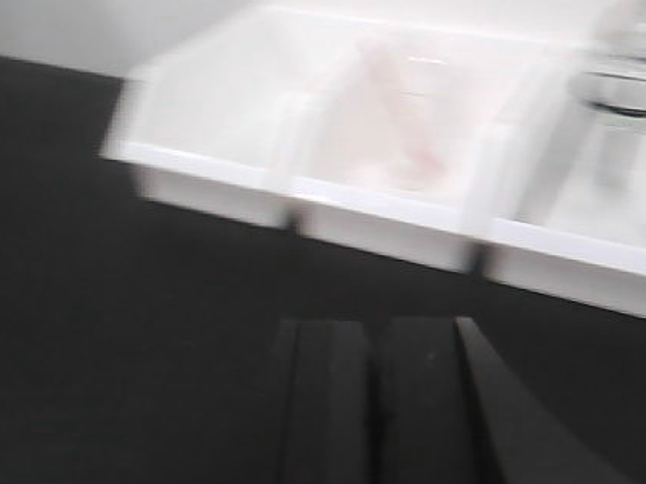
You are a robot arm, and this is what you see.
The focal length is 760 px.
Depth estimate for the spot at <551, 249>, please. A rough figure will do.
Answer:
approximately 50 centimeters
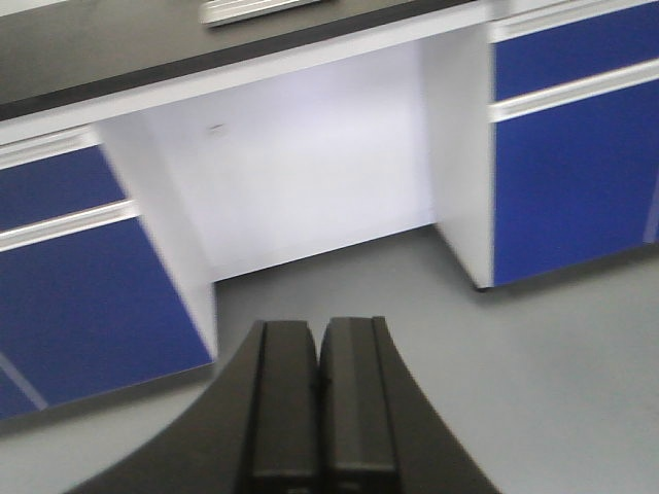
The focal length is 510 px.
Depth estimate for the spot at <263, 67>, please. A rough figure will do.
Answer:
approximately 75 centimeters
